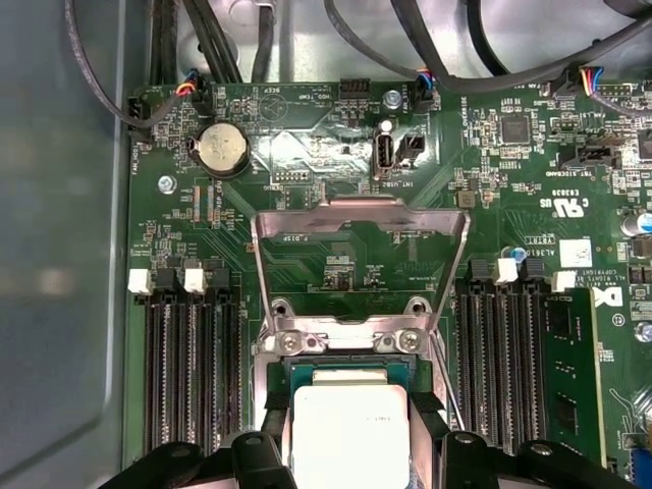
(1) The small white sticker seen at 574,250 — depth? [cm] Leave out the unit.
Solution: 16.5
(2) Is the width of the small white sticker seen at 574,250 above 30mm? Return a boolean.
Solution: False
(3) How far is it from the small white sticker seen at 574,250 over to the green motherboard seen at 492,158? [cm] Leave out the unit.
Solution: 5.1
